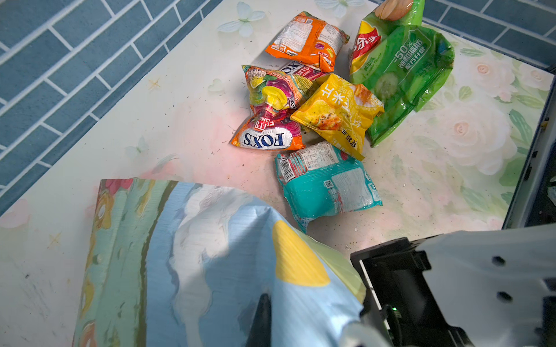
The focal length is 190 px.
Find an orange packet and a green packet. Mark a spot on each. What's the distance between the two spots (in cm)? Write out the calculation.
Orange packet: pixel (309, 42), depth ≈ 37.2 cm
Green packet: pixel (404, 70), depth ≈ 29.9 cm
Offset in the image plane ≈ 15.9 cm
Depth offset = 37.2 - 29.9 = 7.3 cm
Distance = √(offset in the image plane² + depth offset²) = √(15.9² + 7.3²) = 17.5 cm
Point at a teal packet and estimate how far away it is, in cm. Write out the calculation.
Position in the image: (327, 183)
Edge pixels: (285, 196), (363, 167)
Span in the image = √((363 - 285)² + (196 - 167)²) = 83 px
Physical span ≈ 13.8 cm
Distance = focal length × physical span / span in the image = 190 × 13.8 / 83 = 31.6 cm
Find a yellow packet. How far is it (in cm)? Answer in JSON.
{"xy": [340, 110], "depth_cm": 29.4}
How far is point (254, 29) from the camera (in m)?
0.458
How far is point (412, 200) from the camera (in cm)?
32.6
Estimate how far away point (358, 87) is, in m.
0.309
